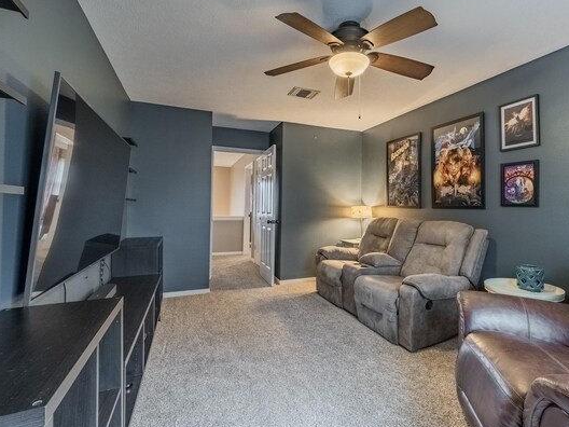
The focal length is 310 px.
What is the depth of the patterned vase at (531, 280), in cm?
223.8
